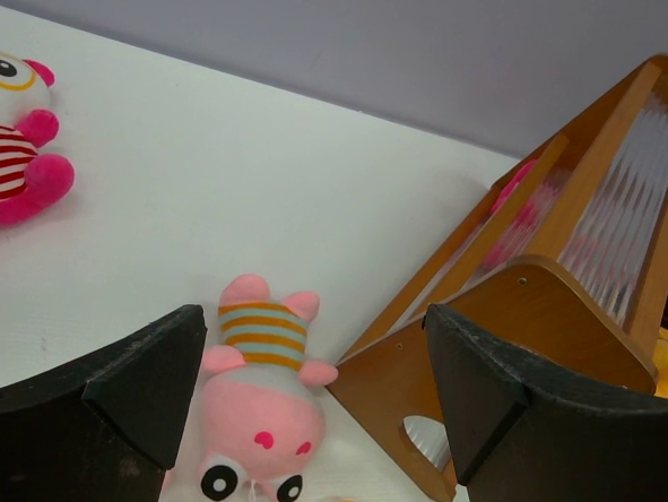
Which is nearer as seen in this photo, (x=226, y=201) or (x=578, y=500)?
(x=578, y=500)

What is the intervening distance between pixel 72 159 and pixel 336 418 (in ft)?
1.303

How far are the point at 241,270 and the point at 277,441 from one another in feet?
0.679

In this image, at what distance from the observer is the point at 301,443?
364 mm

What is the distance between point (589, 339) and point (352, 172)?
1.472 feet

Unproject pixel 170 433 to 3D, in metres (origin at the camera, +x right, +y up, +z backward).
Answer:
(-0.045, -0.051, -0.120)

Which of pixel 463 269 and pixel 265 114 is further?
pixel 265 114

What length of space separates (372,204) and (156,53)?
13.94 inches

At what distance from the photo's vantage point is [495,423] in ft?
0.302

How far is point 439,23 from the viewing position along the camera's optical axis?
60.2 cm

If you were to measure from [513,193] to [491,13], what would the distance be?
0.828 feet

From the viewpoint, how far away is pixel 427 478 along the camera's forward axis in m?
0.450

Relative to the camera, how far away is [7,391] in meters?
0.078

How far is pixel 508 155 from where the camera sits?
854 mm

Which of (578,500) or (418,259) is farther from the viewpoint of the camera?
(418,259)

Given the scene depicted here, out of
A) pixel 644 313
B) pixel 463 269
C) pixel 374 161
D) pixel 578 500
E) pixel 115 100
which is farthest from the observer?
pixel 374 161

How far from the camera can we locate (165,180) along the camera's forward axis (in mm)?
511

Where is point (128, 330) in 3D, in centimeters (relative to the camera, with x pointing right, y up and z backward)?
(-19.8, -7.7, -42.0)

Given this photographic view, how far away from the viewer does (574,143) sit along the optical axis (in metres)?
0.629

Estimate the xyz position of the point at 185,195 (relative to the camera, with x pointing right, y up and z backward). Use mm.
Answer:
(-172, 65, -513)

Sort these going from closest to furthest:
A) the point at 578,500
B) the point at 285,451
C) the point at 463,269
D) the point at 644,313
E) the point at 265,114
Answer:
the point at 578,500 < the point at 644,313 < the point at 285,451 < the point at 463,269 < the point at 265,114

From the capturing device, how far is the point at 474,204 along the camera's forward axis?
0.740m

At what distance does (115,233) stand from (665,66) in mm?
667
